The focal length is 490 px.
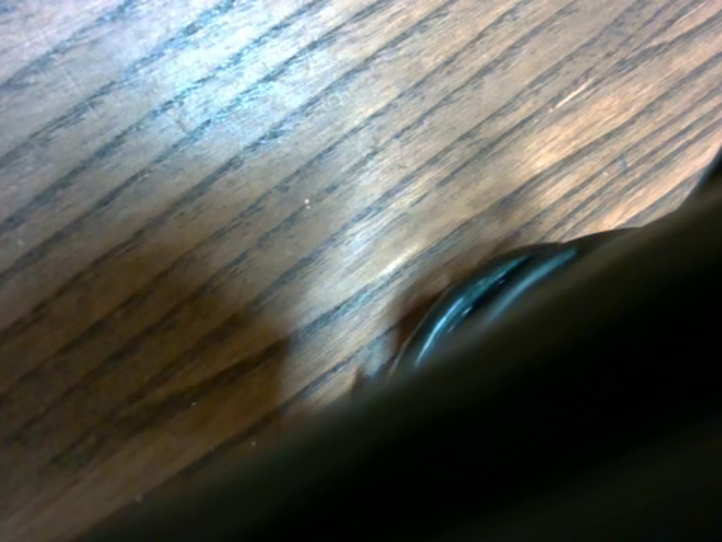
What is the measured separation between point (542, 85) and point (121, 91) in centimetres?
8.6

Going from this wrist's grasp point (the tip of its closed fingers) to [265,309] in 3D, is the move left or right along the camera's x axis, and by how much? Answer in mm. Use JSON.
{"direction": "left", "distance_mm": 24}

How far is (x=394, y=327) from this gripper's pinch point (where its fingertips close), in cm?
2.4

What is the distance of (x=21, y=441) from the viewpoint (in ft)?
0.28

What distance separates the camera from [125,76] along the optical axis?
8.5 cm

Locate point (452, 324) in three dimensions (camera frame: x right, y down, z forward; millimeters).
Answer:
(19, 11, 101)

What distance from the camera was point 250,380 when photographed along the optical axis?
0.10 meters

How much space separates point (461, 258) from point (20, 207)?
8.1 centimetres

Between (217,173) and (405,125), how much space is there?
0.04 meters

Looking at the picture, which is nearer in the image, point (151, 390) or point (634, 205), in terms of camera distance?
point (151, 390)

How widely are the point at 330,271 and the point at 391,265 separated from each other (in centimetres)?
1.3

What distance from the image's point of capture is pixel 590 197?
115 mm

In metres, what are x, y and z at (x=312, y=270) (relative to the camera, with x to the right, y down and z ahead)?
(-0.009, 0.000, 0.097)

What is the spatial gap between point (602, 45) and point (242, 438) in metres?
0.12

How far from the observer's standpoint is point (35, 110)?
82 mm

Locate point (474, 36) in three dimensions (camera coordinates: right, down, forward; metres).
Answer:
(0.024, -0.050, 0.102)

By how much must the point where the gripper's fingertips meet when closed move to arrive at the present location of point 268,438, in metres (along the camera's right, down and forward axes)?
(-0.024, -0.001, 0.003)

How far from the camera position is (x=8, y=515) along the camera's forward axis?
8.7 centimetres

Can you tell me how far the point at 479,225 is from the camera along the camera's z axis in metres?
0.11

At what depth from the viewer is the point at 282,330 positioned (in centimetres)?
9.7

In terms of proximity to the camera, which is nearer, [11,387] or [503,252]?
[11,387]

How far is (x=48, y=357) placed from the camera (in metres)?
0.09

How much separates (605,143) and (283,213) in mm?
79
